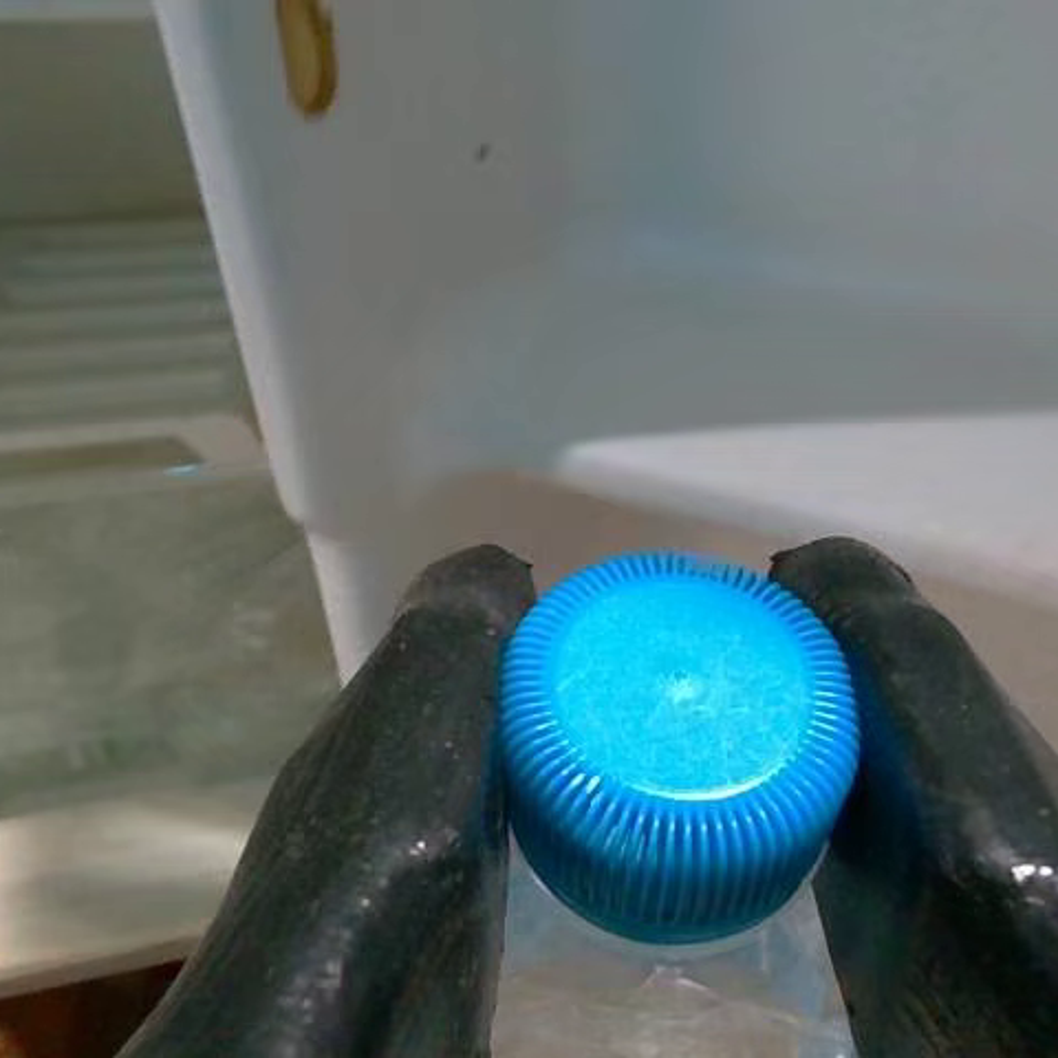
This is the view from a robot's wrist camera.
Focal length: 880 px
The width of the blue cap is 28 millimeters.
